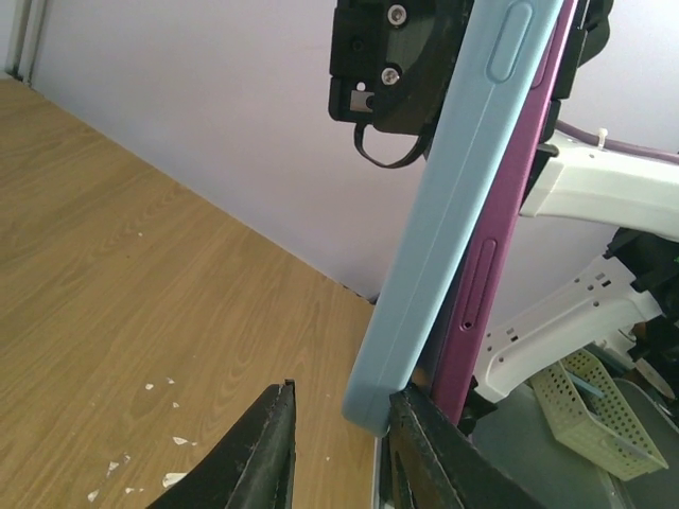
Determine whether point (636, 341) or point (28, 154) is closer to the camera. Point (28, 154).
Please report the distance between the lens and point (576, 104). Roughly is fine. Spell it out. Six hundred four millimetres.
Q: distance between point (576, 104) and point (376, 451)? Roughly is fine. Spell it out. Five hundred sixty-two millimetres.
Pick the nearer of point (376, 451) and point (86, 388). Point (86, 388).
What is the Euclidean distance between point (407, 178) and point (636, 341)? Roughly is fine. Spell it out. One thousand eighty-five millimetres.
